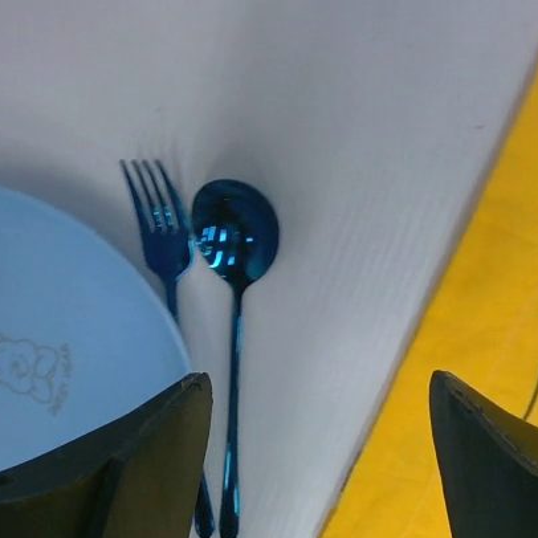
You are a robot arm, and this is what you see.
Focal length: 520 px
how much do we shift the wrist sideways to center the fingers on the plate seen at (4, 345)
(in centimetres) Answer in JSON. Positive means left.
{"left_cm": 16}

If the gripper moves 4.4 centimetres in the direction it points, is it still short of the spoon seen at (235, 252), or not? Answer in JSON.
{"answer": true}

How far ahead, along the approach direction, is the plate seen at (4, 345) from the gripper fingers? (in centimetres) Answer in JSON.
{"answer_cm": 8}

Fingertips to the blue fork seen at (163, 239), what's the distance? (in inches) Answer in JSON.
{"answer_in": 5}

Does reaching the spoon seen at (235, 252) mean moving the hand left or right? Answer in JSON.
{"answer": "left"}

